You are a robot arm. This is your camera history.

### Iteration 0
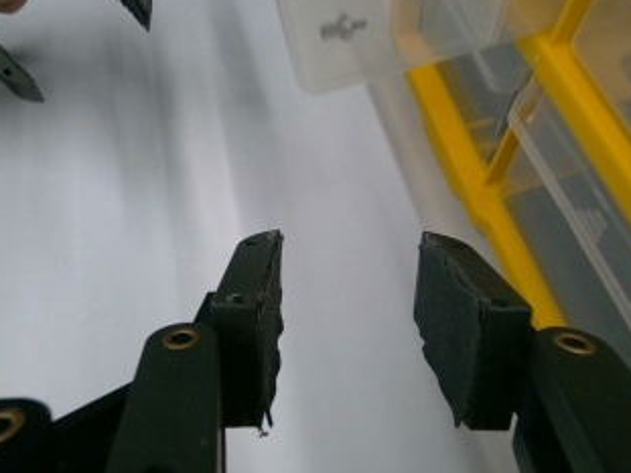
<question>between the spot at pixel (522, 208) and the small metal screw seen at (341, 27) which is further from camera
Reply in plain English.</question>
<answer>Between the spot at pixel (522, 208) and the small metal screw seen at (341, 27), the object deeper in the scene is the spot at pixel (522, 208).</answer>
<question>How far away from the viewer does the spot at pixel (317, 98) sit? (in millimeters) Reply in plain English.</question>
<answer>From the viewpoint of this photo, the spot at pixel (317, 98) is 318 millimetres away.</answer>
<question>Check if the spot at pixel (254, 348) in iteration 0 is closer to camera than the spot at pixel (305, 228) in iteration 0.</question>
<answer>Yes.</answer>

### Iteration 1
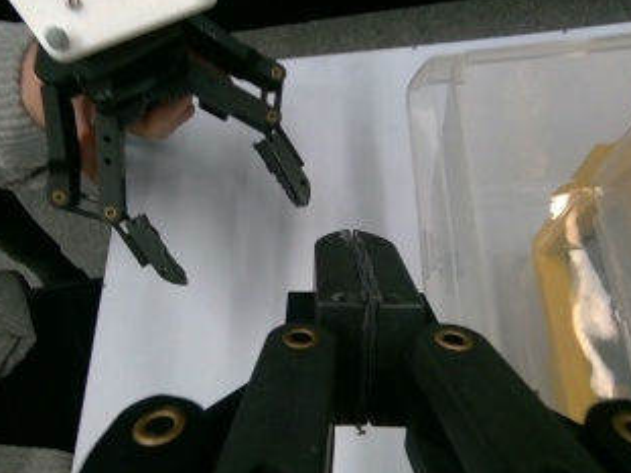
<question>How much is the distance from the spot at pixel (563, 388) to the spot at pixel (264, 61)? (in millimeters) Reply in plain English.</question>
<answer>The distance of the spot at pixel (563, 388) from the spot at pixel (264, 61) is about 246 millimetres.</answer>
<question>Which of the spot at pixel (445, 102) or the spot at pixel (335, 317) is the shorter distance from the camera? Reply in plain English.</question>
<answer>Between the spot at pixel (445, 102) and the spot at pixel (335, 317), the one that comes first in depth is the spot at pixel (335, 317).</answer>
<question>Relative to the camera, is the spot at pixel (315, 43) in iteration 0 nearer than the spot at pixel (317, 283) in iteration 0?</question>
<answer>Yes.</answer>
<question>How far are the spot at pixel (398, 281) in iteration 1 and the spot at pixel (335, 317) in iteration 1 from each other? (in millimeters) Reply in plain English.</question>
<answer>distance from the spot at pixel (398, 281) in iteration 1 to the spot at pixel (335, 317) in iteration 1 is roughly 17 millimetres</answer>

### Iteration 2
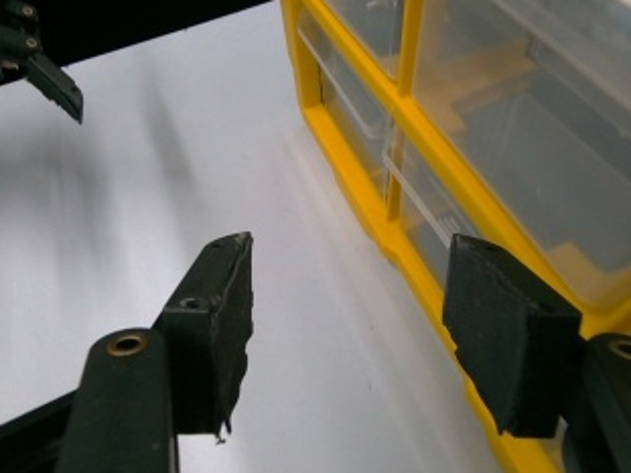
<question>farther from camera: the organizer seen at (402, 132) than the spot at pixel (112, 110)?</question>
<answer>No.</answer>
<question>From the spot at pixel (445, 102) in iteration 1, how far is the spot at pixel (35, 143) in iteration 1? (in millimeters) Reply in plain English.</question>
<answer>The spot at pixel (445, 102) in iteration 1 and the spot at pixel (35, 143) in iteration 1 are 257 millimetres apart.</answer>
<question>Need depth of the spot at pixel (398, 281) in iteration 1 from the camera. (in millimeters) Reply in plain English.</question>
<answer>Measured from the camera, the spot at pixel (398, 281) in iteration 1 is 90 millimetres away.</answer>
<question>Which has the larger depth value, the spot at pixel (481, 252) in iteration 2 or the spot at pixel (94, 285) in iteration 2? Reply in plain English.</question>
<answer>For the spot at pixel (481, 252) in iteration 2 versus the spot at pixel (94, 285) in iteration 2, the deeper object is the spot at pixel (94, 285) in iteration 2.</answer>
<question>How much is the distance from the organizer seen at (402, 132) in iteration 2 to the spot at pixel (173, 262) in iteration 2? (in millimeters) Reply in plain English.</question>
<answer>The distance separating the organizer seen at (402, 132) in iteration 2 and the spot at pixel (173, 262) in iteration 2 is roughly 189 millimetres.</answer>
